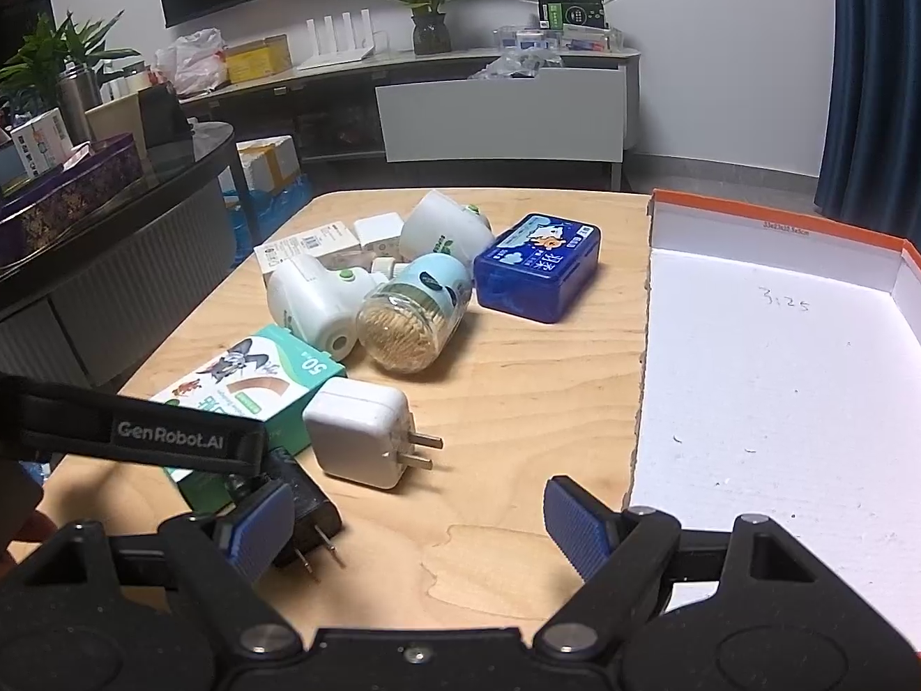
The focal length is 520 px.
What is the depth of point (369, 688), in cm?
4.8
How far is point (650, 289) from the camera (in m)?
0.320
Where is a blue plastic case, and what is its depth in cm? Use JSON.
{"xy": [537, 274], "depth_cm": 29.3}
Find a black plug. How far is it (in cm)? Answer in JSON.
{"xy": [307, 526], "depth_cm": 19.6}
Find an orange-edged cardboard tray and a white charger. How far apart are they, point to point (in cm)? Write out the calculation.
Orange-edged cardboard tray: pixel (784, 375), depth: about 23.9 cm
White charger: pixel (363, 434), depth: about 20.4 cm
Offset across the image: about 22.7 cm
Depth offset = 23.9 - 20.4 = 3.5 cm
Distance = sqrt(offset across the image^2 + depth offset^2) = sqrt(22.7^2 + 3.5^2) = 23.0 cm
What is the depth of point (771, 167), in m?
1.345
